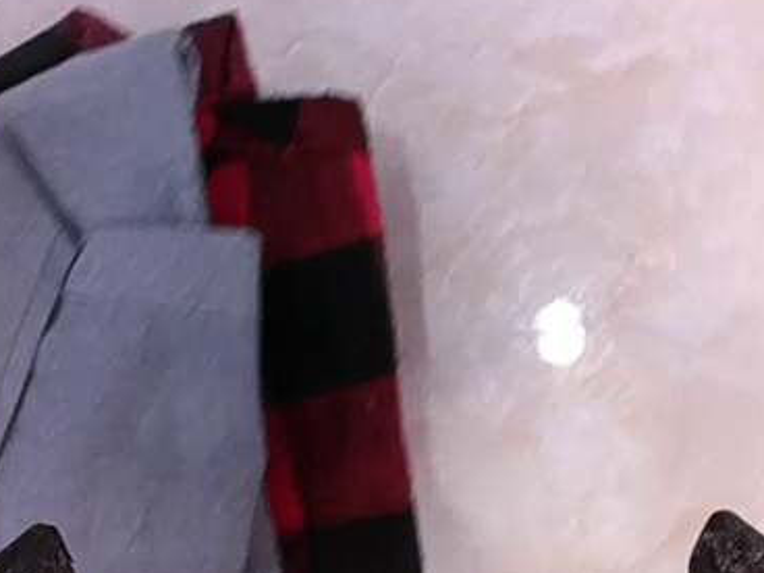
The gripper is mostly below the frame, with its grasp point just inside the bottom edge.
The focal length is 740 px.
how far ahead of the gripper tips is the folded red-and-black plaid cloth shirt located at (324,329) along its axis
Along where the gripper points, the separation between its tips and the folded red-and-black plaid cloth shirt located at (324,329) is 10.3 cm.

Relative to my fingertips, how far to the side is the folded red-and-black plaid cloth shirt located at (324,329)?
Laterally, the folded red-and-black plaid cloth shirt located at (324,329) lies away from the gripper tips by 1.3 cm left.

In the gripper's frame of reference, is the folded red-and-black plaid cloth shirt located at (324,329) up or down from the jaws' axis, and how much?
The TCP, moving up or down in the gripper's frame to center on the folded red-and-black plaid cloth shirt located at (324,329), needs to go 3.2 cm down.

